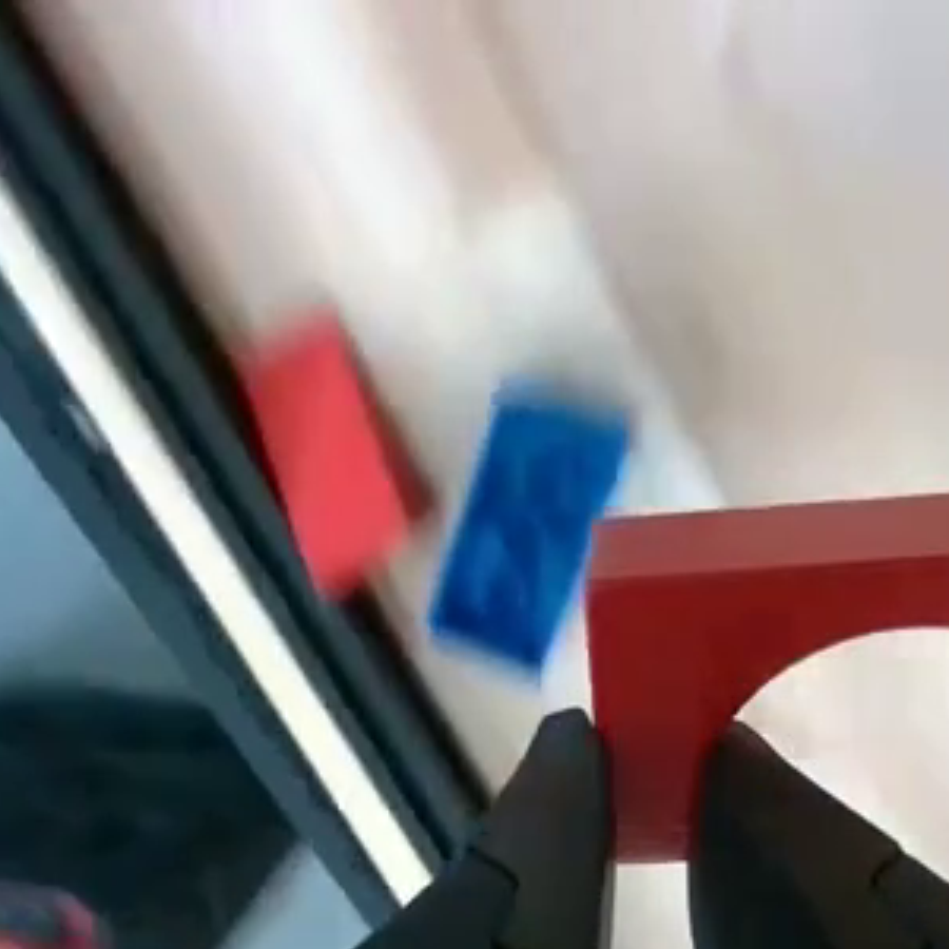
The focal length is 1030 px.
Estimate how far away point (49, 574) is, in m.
1.276
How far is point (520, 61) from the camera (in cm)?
22.5
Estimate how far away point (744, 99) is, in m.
0.220
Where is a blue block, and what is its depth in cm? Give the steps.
Position in the image: (552, 460)
Endpoints: (489, 652), (568, 405)
Span in the image = √((568 - 489)² + (652 - 405)²) = 259 px
True span ≈ 6.2 cm
Distance from the camera = focal length · true span / span in the image = 1030 · 6.2 / 259 = 24.7 cm
